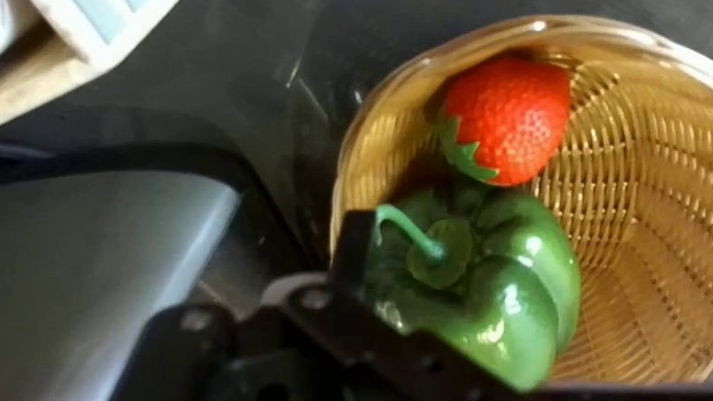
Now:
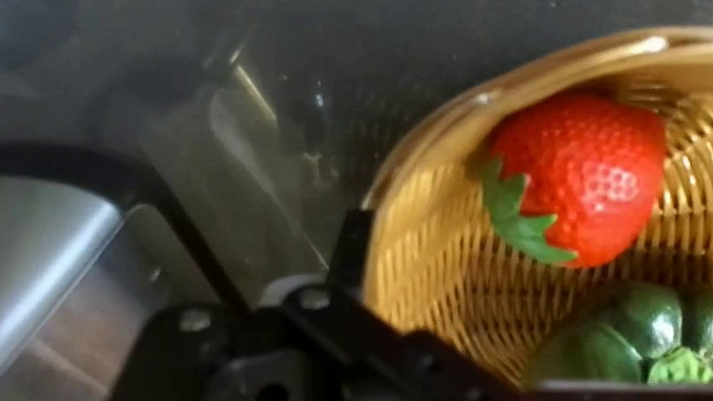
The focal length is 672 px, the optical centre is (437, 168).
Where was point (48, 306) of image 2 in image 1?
[199, 261]
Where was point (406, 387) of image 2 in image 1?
on the gripper
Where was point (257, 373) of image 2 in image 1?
on the gripper
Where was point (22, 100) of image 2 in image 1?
[149, 112]
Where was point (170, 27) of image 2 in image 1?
[267, 57]
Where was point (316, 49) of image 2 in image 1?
[376, 72]
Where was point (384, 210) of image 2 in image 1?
moved
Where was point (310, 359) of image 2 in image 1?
on the gripper
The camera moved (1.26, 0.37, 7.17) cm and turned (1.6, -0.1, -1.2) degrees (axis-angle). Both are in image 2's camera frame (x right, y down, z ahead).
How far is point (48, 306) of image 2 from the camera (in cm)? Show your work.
In image 1: (199, 261)
Lens distortion: small
Corrected for the turn = (199, 261) rotated by (-1.6, 0.1, 1.2) degrees = (197, 275)
Shift in x = 197 − 48 = 149 px
Pixels from centre = 197 − 437 = -240 px
Depth = (focal length × move right − pixels from centre × move ahead) ÷ shift = (672 × 1.26 − (-240) × 7.17) ÷ 149 = (846.72 − (-1720.8)) ÷ 149 = 2567.52 ÷ 149 = 17.2 cm
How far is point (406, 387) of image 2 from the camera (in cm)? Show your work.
In image 1: it moves with the camera, so can't triangulate
Estimated depth ≈ 8.6 cm
